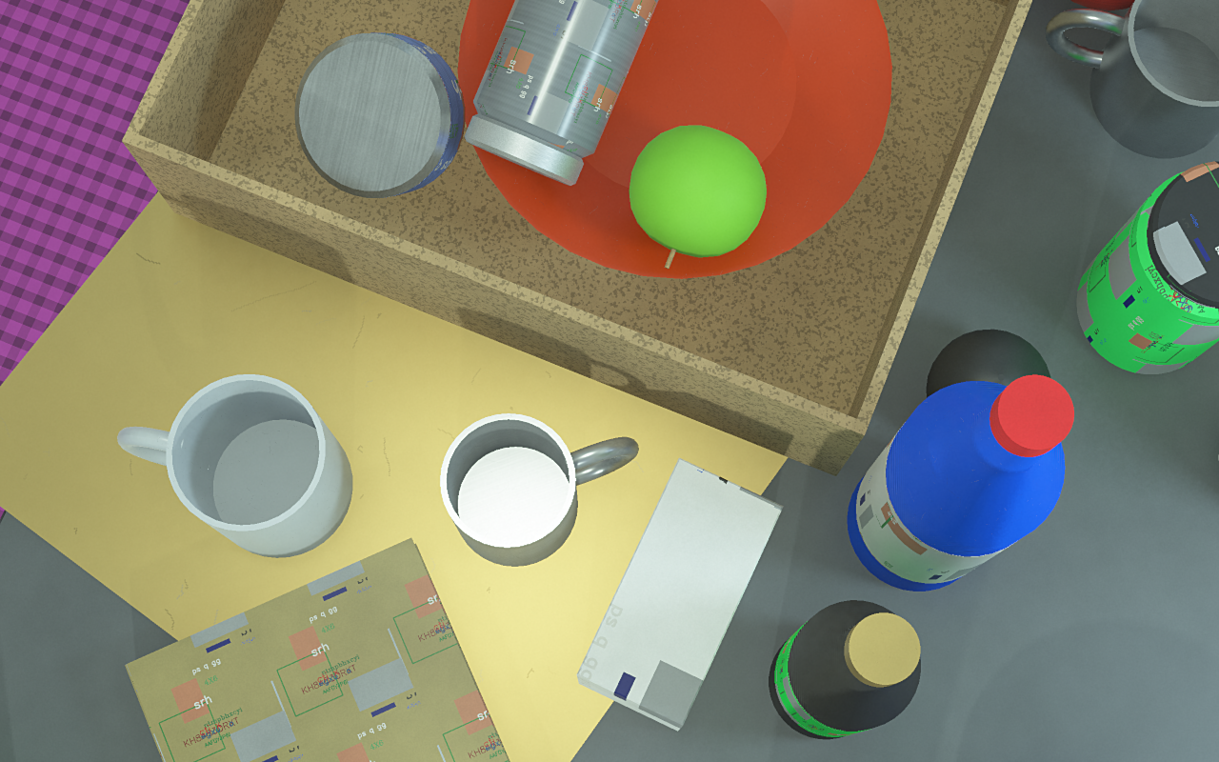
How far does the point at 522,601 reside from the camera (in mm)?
1038

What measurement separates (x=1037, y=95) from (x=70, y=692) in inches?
24.91

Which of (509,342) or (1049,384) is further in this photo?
(509,342)

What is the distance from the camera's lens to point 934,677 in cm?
103.1

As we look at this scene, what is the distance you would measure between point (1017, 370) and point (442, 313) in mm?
312

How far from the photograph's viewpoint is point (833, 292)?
1072 mm

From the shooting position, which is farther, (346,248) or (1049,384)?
(346,248)

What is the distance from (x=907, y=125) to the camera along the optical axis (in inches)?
43.06

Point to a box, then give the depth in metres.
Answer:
[678, 594], 0.963 metres

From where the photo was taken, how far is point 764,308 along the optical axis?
107.1 centimetres

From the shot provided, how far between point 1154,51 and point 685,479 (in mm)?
386

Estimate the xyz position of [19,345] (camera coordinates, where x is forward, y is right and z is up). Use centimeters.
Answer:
(201.9, -62.1, 3.8)

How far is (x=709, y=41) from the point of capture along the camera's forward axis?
1042 mm

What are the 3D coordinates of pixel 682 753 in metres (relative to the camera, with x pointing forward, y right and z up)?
(1.022, 0.039, -0.198)

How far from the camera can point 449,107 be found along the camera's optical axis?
3.231ft

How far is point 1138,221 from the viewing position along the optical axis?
95.0cm

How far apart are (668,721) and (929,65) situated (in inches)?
15.97

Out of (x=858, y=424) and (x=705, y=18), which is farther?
(x=705, y=18)
